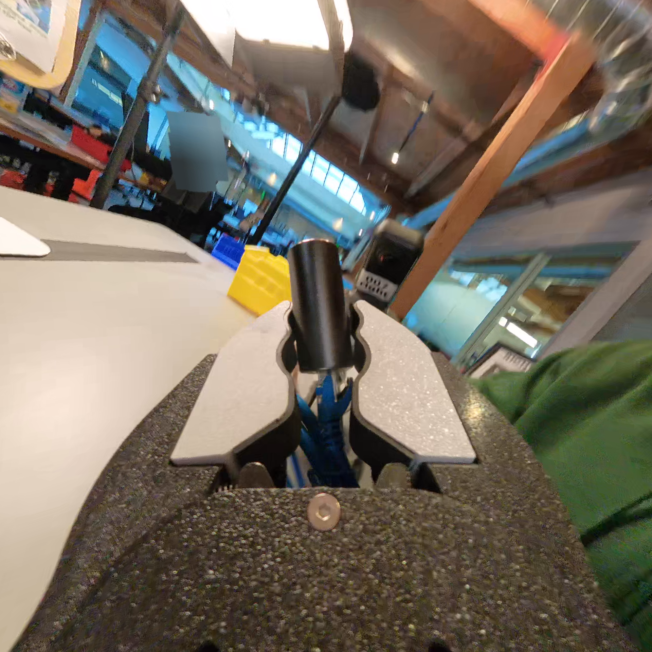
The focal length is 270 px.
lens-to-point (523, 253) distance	3.2 m
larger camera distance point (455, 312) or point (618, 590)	point (455, 312)
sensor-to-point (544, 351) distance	2.1 m
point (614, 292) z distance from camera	1.9 m
